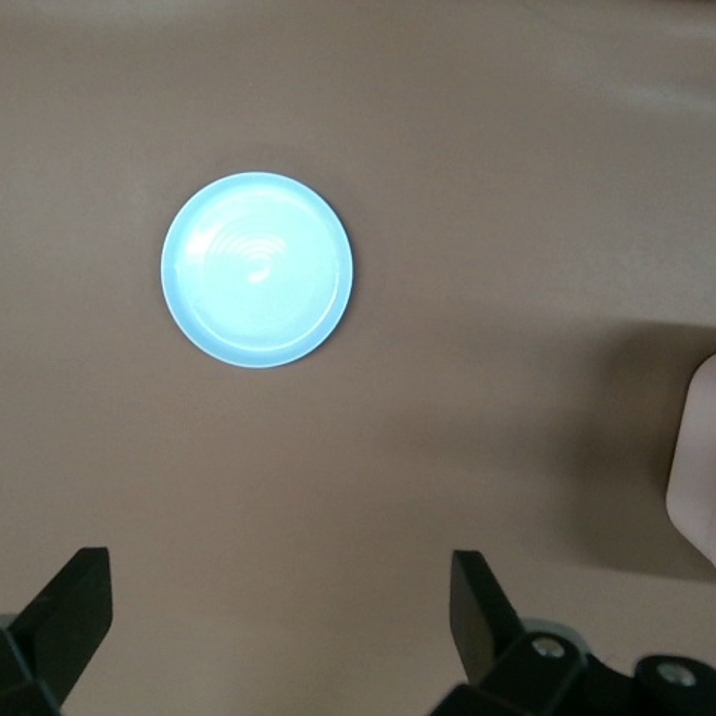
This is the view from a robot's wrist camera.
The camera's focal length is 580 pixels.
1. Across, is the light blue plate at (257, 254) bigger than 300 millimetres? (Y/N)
N.
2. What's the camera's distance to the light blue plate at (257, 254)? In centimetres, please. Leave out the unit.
56.4
